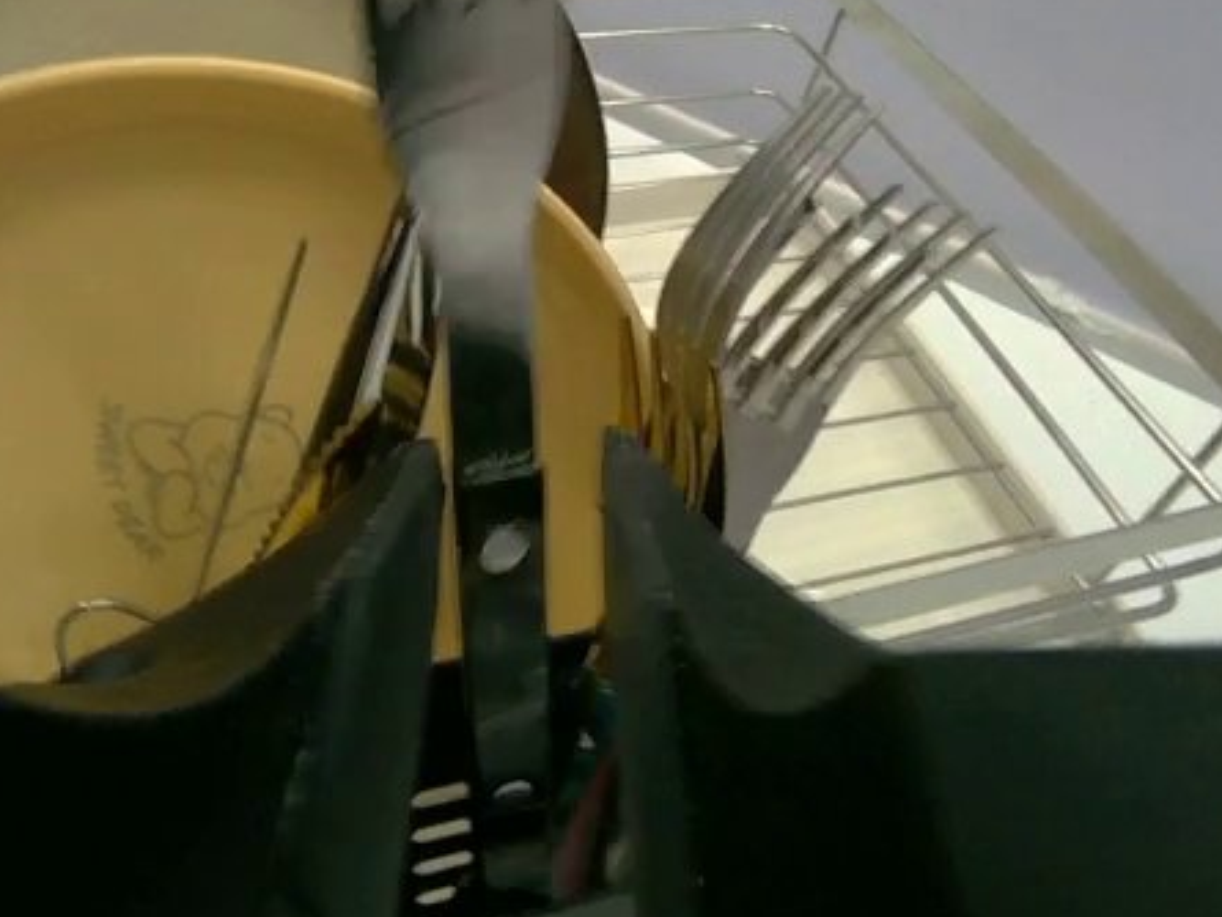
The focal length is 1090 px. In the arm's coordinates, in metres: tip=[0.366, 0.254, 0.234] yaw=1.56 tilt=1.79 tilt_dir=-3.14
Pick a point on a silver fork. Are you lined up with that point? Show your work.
Silver fork: at (470, 83)
Going straight down, the gripper lands at: (519, 463)
Gap right in the picture ≈ -0.007 m
Gap up in the picture ≈ 0.007 m
Picture right, in the arm's axes = (cos(yaw), sin(yaw)) = (cos(1.56), sin(1.56)) = (0.011, 1.000)
Picture up, in the arm's axes = (-sin(yaw), cos(yaw)) = (-1.000, 0.011)
Move = gap right × picture right + gap up × picture up = -0.007 × (0.011, 1.000) + 0.007 × (-1.000, 0.011) = (-0.007, -0.007) m
Target = tip + move = (0.366, 0.254) + (-0.007, -0.007) = (0.359, 0.247) m
Distance to move = √((-0.007)² + (-0.007)²) = 0.010 m
Lined up (within 0.02 m)? 0.010 < 0.02, so yes
